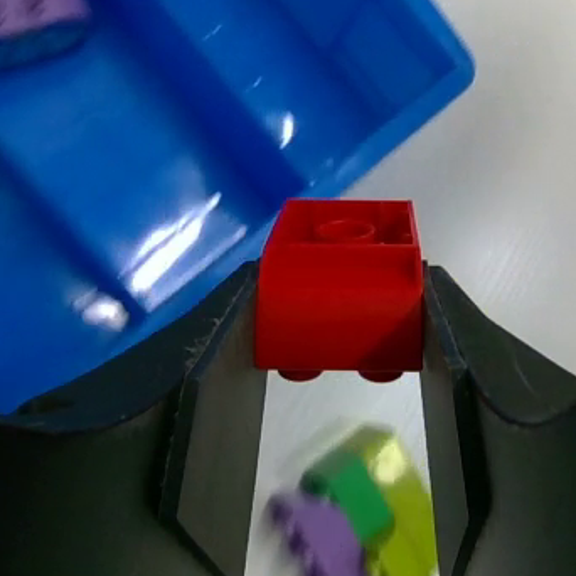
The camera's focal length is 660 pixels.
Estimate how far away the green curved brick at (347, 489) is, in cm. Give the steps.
True size ≈ 4.4 cm
Edge pixels: (318, 461), (391, 531)
Apparent size = √((391 - 318)² + (531 - 461)²) = 101 px
Distance = focal length × true size / apparent size = 660 × 4.4 / 101 = 28.8 cm
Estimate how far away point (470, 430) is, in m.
0.069
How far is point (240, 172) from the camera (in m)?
0.321
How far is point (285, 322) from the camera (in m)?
0.122
